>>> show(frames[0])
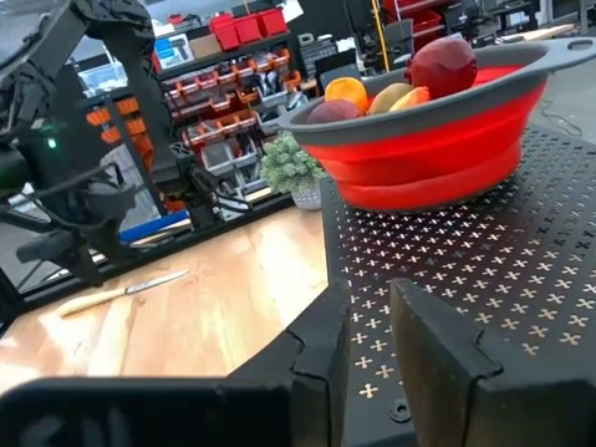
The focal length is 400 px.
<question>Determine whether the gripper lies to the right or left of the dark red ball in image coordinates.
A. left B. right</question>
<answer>A</answer>
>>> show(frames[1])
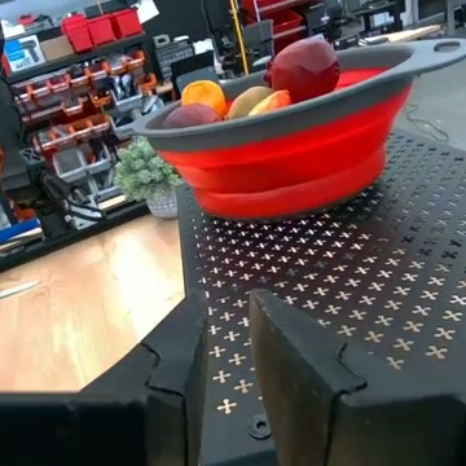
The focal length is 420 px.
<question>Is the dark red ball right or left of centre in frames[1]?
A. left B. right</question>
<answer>B</answer>
